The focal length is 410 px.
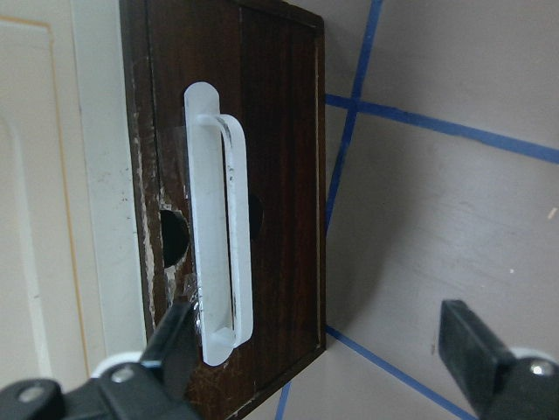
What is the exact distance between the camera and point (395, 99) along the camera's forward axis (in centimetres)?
35.0

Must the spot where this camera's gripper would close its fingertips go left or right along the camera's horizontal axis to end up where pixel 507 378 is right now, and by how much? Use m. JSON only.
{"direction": "right", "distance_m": 0.044}

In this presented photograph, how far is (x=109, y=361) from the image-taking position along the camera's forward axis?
0.247 meters

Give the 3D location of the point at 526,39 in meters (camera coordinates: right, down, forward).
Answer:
(0.169, -0.119, 0.286)

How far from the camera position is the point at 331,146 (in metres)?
0.394

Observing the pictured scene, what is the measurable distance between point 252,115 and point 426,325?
24.1 cm

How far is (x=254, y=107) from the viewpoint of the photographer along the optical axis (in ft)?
1.035

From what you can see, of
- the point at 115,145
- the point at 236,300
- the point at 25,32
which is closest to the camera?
the point at 25,32

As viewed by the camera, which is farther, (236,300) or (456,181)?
(456,181)

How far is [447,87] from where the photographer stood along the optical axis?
32.4cm

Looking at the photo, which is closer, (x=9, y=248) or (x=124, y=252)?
(x=9, y=248)

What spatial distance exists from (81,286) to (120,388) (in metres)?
0.157

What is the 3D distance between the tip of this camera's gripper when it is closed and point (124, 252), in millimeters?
142

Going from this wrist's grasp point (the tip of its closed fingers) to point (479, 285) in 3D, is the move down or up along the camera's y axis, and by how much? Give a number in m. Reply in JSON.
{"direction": "down", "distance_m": 0.025}

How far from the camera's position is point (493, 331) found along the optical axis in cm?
33.5

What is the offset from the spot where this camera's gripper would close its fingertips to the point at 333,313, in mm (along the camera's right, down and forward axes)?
(38, 73, 274)

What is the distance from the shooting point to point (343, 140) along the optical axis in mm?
386

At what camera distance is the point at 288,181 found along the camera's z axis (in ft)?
1.177

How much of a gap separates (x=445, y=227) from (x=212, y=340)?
0.209 meters

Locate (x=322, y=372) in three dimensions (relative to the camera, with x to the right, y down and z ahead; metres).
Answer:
(0.040, 0.183, 0.458)

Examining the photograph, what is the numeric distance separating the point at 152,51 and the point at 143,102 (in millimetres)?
31

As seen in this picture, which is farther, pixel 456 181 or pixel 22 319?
pixel 456 181

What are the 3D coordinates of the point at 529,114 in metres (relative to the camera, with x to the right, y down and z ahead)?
(0.175, -0.068, 0.293)

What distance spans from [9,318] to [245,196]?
14.3 cm

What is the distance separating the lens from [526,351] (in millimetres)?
321

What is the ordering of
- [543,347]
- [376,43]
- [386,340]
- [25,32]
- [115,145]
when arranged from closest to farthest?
[25,32] < [115,145] < [543,347] < [376,43] < [386,340]

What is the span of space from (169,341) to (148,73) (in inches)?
7.00
